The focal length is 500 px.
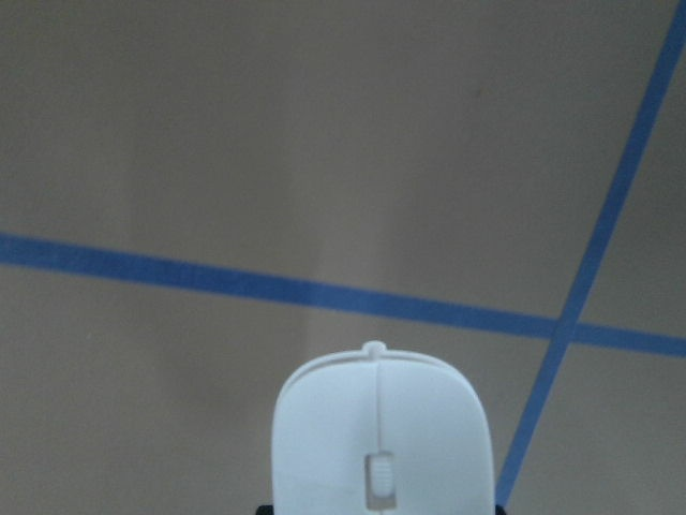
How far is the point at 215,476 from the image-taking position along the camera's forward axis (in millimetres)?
207

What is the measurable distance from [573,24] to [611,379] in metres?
0.165

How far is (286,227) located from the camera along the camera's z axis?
0.184 m

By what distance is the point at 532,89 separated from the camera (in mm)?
194

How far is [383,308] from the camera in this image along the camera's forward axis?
0.206 metres

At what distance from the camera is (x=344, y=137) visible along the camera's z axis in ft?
0.600

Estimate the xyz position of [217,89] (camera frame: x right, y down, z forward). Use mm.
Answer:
(-43, -58, 169)

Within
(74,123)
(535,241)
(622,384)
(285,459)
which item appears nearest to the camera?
(285,459)

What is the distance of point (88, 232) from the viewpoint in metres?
0.172

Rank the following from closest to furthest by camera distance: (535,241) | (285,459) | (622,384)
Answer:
(285,459)
(535,241)
(622,384)

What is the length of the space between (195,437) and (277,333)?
0.175 feet

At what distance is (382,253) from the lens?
0.196m

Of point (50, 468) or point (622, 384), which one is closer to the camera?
point (50, 468)

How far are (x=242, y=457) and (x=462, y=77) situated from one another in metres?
0.174

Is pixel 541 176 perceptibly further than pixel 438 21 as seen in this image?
Yes

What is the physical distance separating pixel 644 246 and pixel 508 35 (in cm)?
11.7

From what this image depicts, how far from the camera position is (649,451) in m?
0.268

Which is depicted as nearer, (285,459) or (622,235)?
(285,459)

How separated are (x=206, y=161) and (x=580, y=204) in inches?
6.05

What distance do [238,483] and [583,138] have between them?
20.3 cm

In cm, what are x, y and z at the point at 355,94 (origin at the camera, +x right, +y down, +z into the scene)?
(0.4, -5.9, 18.0)

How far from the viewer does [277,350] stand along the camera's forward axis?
0.199 meters

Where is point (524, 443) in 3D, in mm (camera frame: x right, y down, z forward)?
(89, 91, 245)
